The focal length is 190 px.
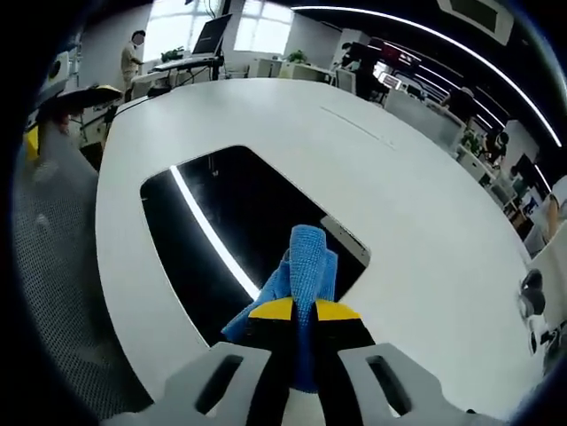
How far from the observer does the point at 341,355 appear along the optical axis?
50 mm

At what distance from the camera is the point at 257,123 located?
320mm

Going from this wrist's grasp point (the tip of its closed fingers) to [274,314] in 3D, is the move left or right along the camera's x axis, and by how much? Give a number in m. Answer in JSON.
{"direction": "left", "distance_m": 0.021}

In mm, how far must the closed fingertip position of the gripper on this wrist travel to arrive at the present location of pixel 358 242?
73

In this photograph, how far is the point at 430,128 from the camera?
86.2cm

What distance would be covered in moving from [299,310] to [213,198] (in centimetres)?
13.5

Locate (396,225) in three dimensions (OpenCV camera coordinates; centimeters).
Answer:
(12.9, 1.4, 21.1)

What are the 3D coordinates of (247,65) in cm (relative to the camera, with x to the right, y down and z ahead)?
(-121.7, -391.1, 361.6)

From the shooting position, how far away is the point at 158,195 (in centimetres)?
15.9

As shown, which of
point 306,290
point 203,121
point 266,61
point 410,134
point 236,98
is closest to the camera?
point 306,290

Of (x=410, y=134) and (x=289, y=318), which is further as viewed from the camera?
(x=410, y=134)

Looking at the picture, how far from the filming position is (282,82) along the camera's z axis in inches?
29.29

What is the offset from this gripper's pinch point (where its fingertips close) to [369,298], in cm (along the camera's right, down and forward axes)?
(5.4, 1.7, 1.3)

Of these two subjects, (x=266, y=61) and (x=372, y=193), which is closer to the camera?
(x=372, y=193)

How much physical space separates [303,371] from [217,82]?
0.878 meters

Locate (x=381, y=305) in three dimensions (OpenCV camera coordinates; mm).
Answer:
(77, 80, 138)

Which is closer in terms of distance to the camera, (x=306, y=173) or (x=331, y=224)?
(x=331, y=224)

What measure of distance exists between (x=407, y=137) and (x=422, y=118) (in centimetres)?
57.6

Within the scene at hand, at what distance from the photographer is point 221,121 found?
309 mm

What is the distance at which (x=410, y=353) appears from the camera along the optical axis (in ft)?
0.349

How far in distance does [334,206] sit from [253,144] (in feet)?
0.508

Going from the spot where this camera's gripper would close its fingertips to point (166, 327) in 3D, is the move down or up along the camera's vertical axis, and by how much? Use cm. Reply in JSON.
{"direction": "down", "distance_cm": 2.5}

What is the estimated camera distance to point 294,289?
104 mm

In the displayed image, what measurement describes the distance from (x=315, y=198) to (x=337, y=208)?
0.027m

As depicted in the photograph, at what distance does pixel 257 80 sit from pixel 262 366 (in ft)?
3.092

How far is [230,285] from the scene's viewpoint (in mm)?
123

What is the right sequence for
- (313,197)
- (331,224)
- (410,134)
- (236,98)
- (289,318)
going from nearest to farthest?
(289,318) < (331,224) < (313,197) < (236,98) < (410,134)
